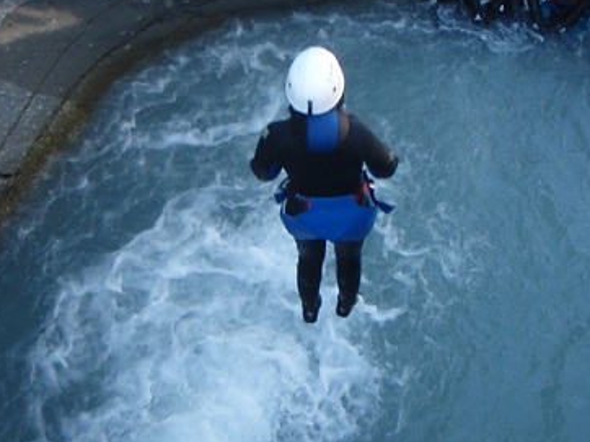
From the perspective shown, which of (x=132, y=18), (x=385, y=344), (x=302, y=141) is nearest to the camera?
(x=302, y=141)

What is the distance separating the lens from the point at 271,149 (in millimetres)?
4449

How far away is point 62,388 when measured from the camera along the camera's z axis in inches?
233

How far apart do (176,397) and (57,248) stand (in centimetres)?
145

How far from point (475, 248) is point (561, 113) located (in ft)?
4.67

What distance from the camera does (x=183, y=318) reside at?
6174 millimetres

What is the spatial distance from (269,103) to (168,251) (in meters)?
1.49

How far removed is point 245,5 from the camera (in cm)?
763

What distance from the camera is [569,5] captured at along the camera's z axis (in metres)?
7.15

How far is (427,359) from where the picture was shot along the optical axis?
5.80 metres

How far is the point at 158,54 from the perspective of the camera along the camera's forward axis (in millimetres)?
7519

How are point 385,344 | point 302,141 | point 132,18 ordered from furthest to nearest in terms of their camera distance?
point 132,18, point 385,344, point 302,141

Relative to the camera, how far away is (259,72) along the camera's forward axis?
292 inches

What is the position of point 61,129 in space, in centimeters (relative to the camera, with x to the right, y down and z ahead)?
(-173, -68, 703)

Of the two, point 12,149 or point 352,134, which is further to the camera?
point 12,149

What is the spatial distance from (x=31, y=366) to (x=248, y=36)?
124 inches

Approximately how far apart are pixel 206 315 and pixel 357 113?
1931 millimetres

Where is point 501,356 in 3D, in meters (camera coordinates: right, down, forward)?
(1.24, 0.81, 5.77)

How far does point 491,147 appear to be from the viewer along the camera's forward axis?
22.3ft

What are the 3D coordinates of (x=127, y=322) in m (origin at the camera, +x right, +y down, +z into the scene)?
(-1.08, 0.66, 6.19)

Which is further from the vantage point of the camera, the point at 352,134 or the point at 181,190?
the point at 181,190

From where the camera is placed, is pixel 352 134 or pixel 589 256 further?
pixel 589 256

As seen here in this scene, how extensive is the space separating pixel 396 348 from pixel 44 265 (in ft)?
8.03
